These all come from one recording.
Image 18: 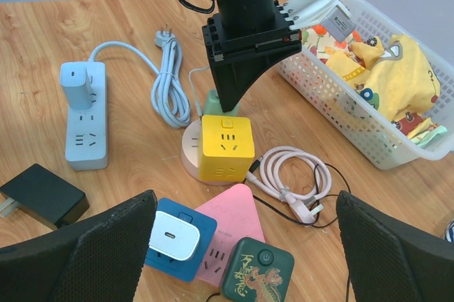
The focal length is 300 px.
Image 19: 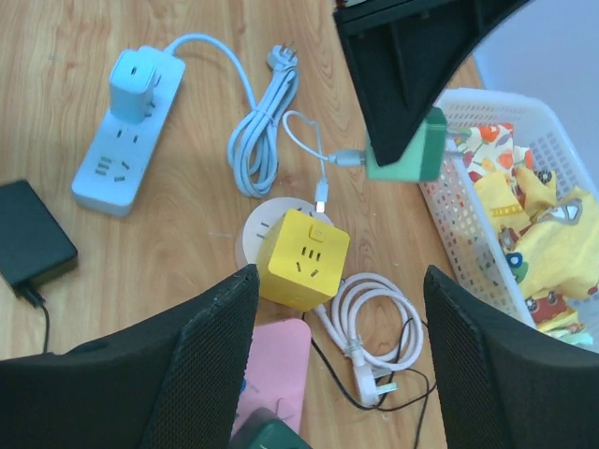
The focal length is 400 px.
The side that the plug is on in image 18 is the left.
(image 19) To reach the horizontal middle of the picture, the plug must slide right.
